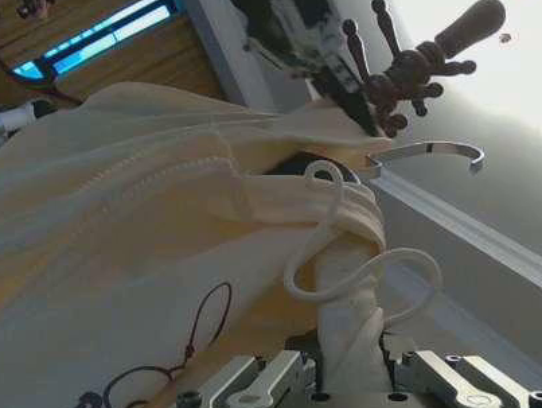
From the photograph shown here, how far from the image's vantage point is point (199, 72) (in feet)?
17.44

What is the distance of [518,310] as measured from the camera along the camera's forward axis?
3228mm

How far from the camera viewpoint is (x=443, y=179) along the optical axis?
337.8 cm

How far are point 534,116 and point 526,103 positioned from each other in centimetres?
7.4

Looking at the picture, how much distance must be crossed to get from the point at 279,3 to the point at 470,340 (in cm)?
397.7

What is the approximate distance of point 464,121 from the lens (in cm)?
281.9

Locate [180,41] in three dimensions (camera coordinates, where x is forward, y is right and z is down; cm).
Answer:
(514.0, -84.1, -153.8)

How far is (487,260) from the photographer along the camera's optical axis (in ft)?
10.49

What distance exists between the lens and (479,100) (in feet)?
8.54

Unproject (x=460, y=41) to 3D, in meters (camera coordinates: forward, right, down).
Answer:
(1.086, 0.399, -0.343)

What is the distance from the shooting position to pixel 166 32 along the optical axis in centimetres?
504.6

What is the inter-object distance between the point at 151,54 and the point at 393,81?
4.36 meters

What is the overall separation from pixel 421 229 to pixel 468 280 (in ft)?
1.62

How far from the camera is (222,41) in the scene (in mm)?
4531

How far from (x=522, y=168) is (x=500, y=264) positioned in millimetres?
738

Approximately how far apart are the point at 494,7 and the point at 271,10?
894 millimetres

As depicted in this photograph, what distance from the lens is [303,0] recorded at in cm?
33.8

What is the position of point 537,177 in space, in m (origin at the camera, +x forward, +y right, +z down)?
(2.555, 1.349, -0.138)
